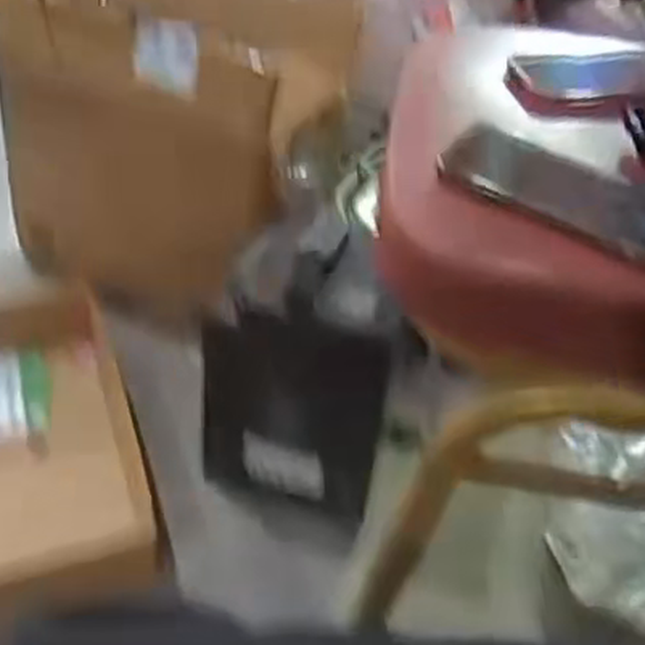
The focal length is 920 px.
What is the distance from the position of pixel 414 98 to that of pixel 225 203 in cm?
39.5

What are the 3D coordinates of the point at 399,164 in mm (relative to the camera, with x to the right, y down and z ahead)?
(58, -120, 690)

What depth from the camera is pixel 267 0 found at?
121.7 cm

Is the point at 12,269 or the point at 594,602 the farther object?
the point at 12,269

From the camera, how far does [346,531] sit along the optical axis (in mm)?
991

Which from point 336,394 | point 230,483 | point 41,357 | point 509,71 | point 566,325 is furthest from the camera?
point 41,357

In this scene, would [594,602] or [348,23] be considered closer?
[594,602]

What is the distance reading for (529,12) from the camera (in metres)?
1.898

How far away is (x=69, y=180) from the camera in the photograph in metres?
1.041

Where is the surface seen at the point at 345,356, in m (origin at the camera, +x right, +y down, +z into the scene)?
(0.021, 0.030, 0.866)

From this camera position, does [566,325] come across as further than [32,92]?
No

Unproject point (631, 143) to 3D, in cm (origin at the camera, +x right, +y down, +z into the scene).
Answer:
(22.7, -13.1, 67.2)

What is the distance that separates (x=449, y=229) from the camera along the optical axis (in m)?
0.584

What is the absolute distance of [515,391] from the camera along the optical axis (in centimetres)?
60.0

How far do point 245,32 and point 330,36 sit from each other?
0.404 ft

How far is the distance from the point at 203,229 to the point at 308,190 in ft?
0.520

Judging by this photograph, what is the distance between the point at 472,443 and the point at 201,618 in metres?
0.295

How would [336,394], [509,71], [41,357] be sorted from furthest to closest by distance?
[41,357]
[336,394]
[509,71]

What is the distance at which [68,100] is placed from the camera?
0.956m

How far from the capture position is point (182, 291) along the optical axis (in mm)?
1154

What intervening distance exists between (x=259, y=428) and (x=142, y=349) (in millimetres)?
291

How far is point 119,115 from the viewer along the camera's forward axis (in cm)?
98.1

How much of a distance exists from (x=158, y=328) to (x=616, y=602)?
1.971ft
